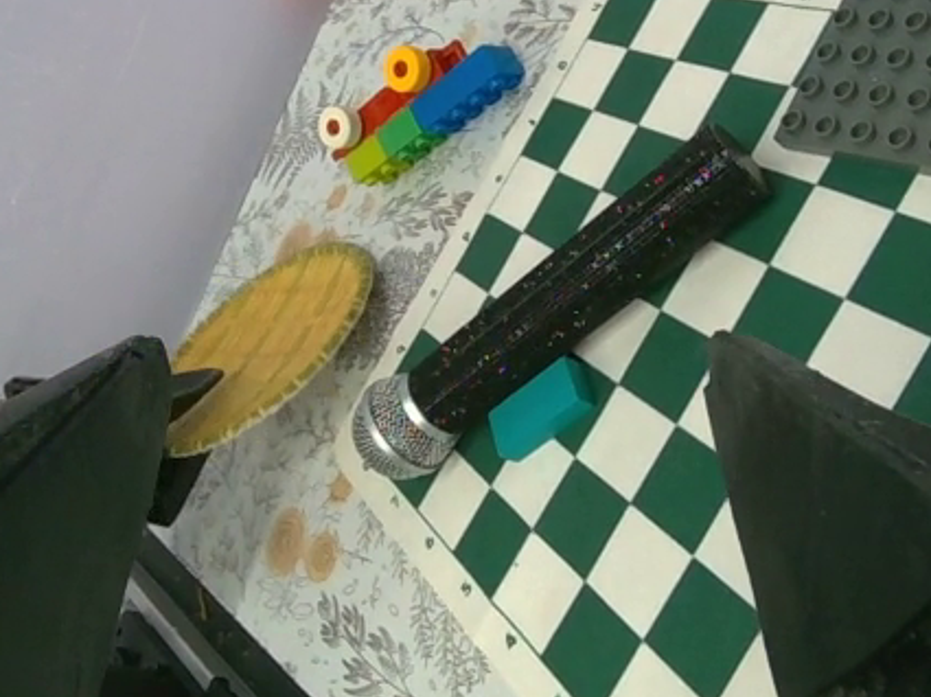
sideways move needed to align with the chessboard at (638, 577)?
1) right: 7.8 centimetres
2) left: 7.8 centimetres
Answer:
1) right: 7.8 centimetres
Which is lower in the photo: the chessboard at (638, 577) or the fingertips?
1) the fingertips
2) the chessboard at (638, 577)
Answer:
2) the chessboard at (638, 577)
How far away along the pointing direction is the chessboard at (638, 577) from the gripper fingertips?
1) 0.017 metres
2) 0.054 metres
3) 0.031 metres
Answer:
2) 0.054 metres
